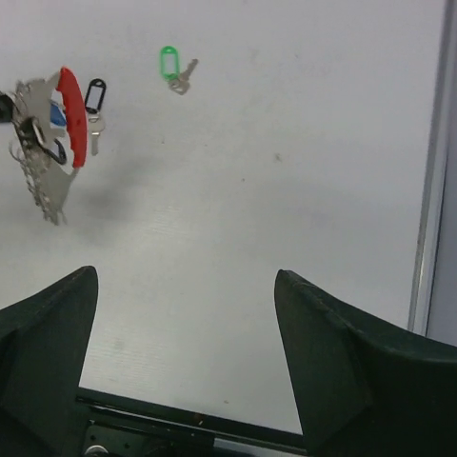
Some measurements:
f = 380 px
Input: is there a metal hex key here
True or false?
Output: false
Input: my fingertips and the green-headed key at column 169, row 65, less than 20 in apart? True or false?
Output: true
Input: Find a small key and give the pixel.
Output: column 94, row 98
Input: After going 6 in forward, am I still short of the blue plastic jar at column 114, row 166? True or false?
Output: can't see any blue plastic jar
